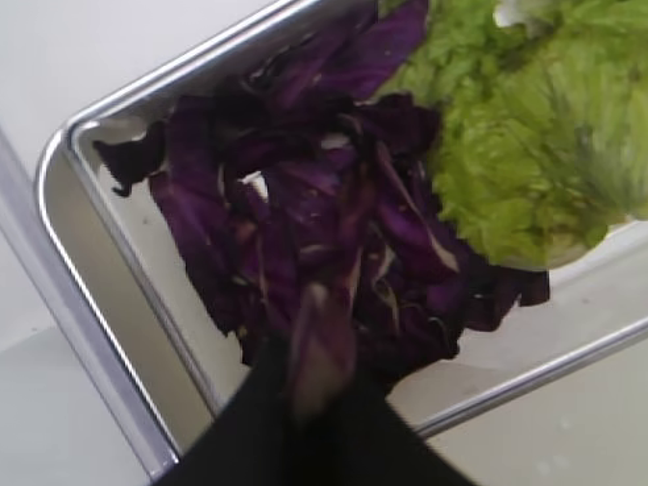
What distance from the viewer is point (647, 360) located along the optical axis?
0.241m

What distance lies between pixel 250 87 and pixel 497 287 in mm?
106

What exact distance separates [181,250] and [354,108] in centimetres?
7.3

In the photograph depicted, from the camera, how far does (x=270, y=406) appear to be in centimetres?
9.0

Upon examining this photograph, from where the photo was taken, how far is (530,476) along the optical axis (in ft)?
0.820

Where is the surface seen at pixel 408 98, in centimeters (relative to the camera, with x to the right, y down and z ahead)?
(2.7, -4.6, 20.7)

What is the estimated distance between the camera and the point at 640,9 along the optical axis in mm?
199

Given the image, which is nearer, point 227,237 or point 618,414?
point 227,237

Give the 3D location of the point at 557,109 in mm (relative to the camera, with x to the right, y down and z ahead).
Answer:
(74, -42, 208)

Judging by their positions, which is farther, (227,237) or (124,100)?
(227,237)

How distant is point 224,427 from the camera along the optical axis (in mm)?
85

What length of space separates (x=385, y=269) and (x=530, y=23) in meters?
0.093

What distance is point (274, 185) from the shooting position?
0.723 feet

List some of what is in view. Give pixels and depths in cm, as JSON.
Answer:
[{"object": "cabbage", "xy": [314, 235], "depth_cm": 21.4}]

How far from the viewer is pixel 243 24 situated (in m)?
0.209

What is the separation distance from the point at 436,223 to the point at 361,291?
0.035 meters

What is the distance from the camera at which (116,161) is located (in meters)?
0.198

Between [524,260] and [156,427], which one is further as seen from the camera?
[156,427]
